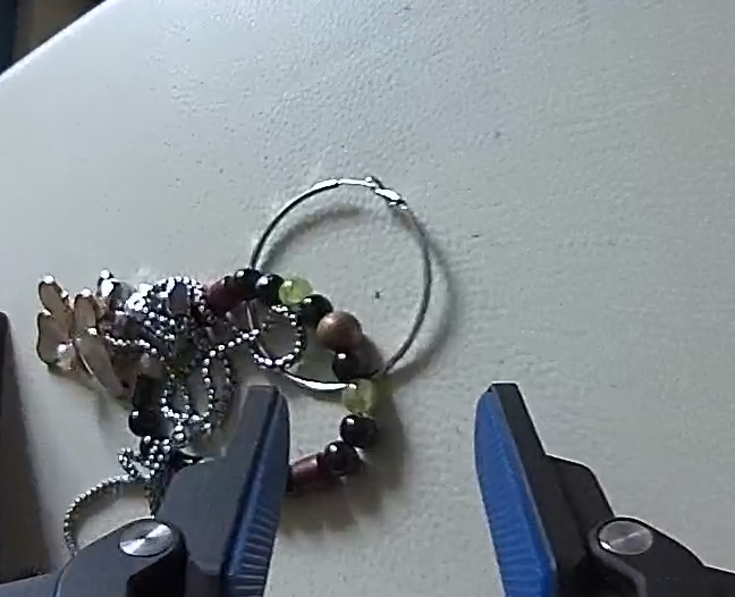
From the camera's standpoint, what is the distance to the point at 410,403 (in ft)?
0.48

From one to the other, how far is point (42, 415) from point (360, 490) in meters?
0.10

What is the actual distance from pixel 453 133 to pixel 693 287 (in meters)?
0.07

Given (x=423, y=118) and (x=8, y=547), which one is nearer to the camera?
(x=423, y=118)

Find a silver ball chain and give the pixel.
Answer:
[180, 356]

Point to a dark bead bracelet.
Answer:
(341, 356)

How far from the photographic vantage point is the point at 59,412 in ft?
0.62

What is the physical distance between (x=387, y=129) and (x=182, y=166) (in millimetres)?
63

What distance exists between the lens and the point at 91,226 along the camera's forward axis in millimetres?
201

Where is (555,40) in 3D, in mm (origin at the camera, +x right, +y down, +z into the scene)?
(44, -60, 152)

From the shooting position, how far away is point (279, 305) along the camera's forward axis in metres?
0.16

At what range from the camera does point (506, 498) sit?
0.316ft

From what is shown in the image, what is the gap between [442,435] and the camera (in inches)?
5.64

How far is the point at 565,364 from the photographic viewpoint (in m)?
0.14

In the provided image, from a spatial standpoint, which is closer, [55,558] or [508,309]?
[508,309]

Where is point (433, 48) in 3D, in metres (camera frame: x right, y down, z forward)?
(0.017, -0.062, 0.165)

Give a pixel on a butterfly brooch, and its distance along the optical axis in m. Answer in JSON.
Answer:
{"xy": [73, 331], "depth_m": 0.184}

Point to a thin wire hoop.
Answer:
[352,267]

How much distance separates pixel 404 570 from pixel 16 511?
0.410 ft

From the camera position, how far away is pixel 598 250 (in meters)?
0.14

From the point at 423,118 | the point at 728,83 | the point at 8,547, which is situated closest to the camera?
the point at 728,83
